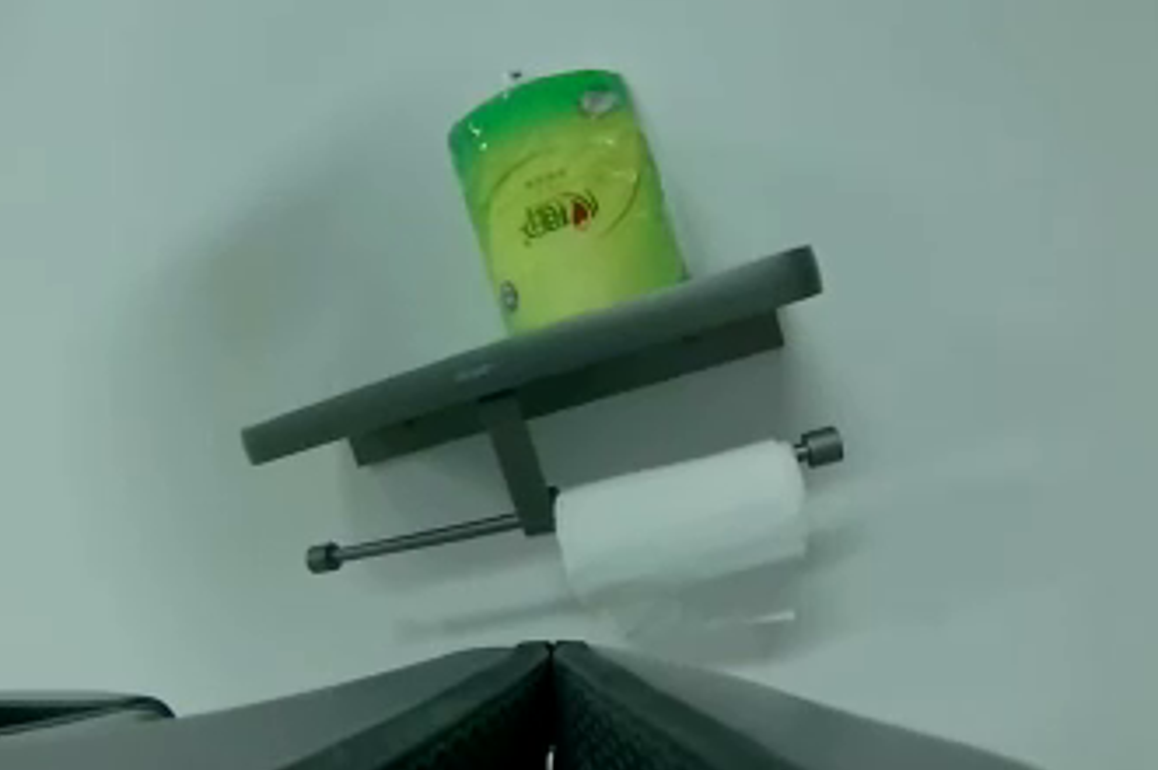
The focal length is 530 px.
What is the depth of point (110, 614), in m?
0.454
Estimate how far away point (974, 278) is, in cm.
25.3
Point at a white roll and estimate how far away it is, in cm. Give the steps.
Position in the image: (701, 540)
Endpoints: (562, 549), (806, 527)
Apparent span = √((806 − 562)² + (549 − 527)²) = 245 px
Real span ≈ 10.5 cm
Depth = focal length × real span ÷ apparent span = 530 × 10.5 ÷ 245 = 22.7 cm
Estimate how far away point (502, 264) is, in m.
0.228
